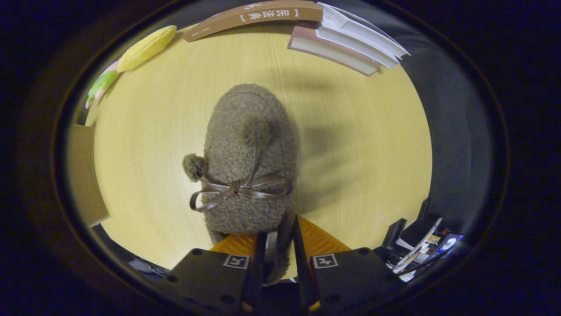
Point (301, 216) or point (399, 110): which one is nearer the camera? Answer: point (301, 216)
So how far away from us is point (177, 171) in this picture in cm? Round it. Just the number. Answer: 15
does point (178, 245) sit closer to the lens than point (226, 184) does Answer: no
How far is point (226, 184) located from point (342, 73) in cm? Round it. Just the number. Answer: 25
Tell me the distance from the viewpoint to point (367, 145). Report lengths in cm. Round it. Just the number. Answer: 20
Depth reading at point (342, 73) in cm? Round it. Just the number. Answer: 18
